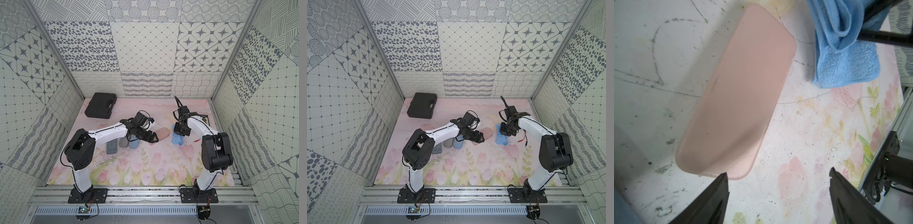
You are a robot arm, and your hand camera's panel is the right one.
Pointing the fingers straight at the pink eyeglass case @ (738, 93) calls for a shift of 4.0 centimeters to the left and 4.7 centimeters up.
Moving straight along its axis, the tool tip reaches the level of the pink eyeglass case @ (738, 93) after 5.2 centimeters.
